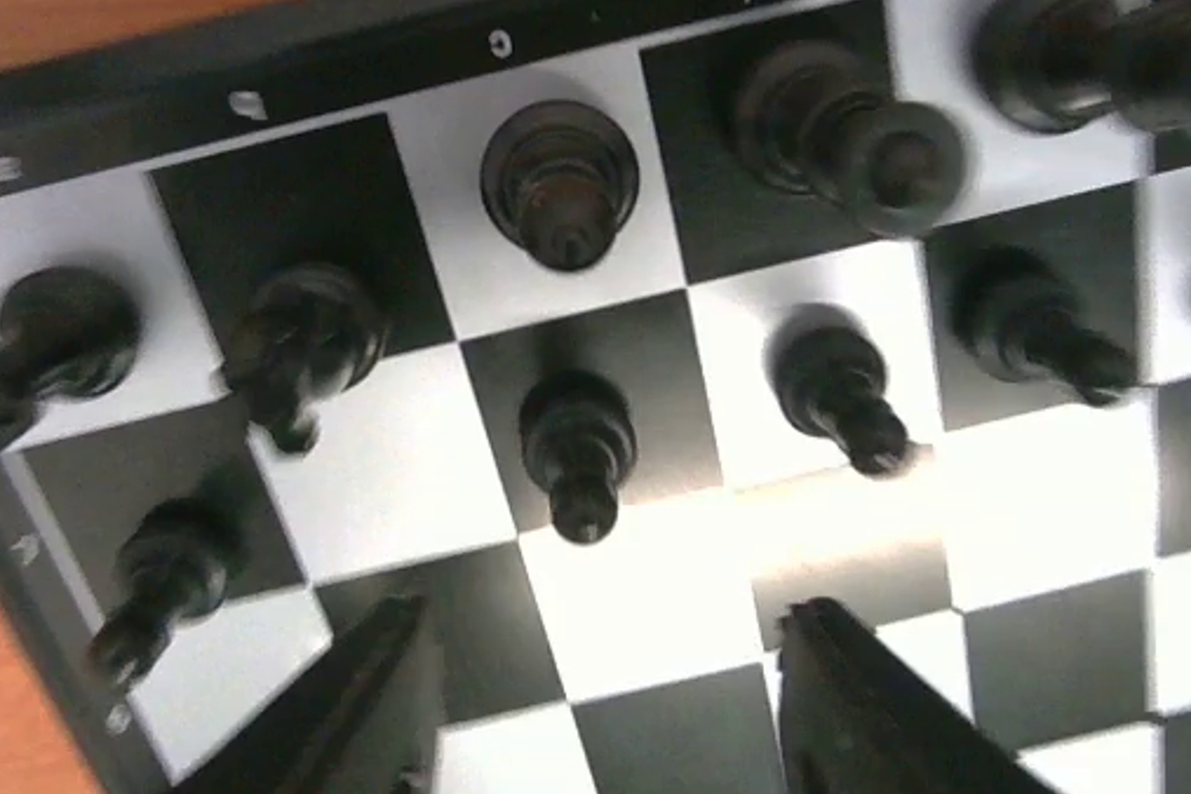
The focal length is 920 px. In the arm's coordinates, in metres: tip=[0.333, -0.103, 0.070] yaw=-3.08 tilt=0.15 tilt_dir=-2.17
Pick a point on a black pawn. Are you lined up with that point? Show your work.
Black pawn: at (574, 416)
Going straight down, the gripper lands at: (595, 563)
Gap right in the image ≈ -0.001 m
Gap up in the image ≈ 0.012 m
Image right, in the arm's axes = (cos(yaw), sin(yaw)) = (cos(-3.08), sin(-3.08)) = (-0.998, -0.062)
Image up, in the arm's axes = (-sin(yaw), cos(yaw)) = (0.062, -0.998)
Move = gap right × image right + gap up × image up = -0.001 × (-0.998, -0.062) + 0.012 × (0.062, -0.998) = (0.002, -0.012) m
Target = tip + move = (0.333, -0.103) + (0.002, -0.012) = (0.335, -0.115) m
Length of the move = √(0.002² + (-0.012)²) = 0.012 m
Lined up (within 0.02 m)? 0.012 < 0.02, so yes
